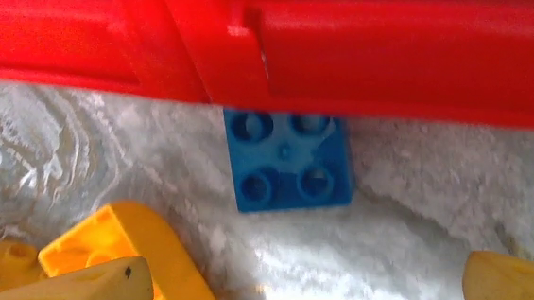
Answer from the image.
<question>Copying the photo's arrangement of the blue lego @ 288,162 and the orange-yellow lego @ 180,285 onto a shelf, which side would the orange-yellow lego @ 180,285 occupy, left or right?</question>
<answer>left</answer>
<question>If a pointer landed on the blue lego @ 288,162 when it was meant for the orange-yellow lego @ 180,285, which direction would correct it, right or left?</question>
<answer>left</answer>
